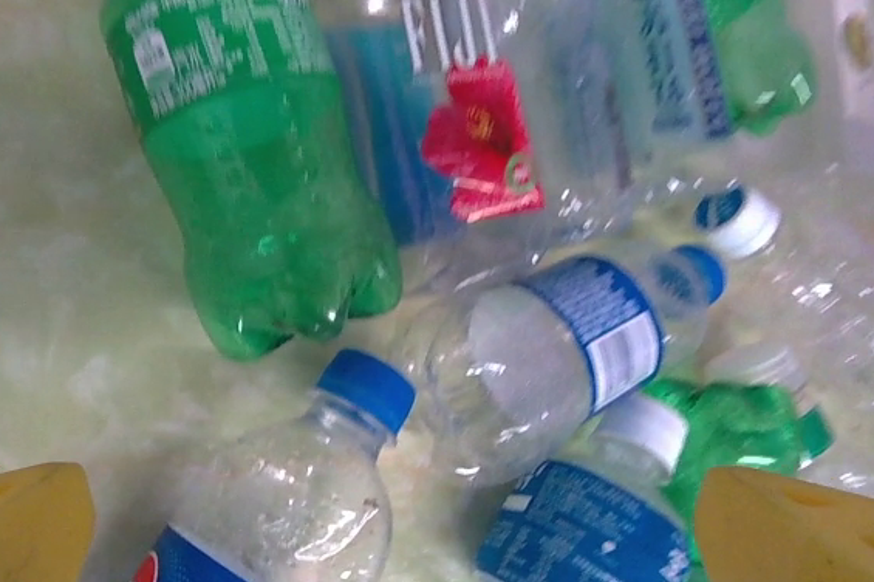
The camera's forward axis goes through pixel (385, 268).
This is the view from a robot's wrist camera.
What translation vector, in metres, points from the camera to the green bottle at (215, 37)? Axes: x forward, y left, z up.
0.156, 0.044, 0.060

